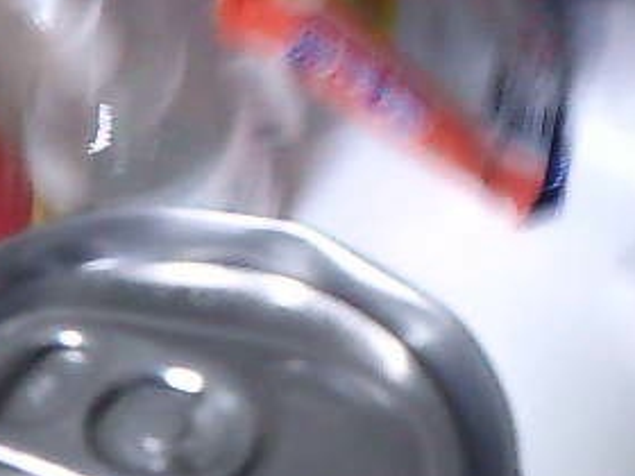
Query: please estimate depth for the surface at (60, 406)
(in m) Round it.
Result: about 0.07 m
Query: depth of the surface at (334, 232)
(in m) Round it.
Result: about 0.43 m
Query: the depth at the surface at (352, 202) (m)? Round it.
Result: about 0.44 m
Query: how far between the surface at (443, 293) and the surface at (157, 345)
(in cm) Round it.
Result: about 33 cm
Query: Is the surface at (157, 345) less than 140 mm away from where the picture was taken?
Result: yes
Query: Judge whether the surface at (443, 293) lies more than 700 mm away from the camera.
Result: no
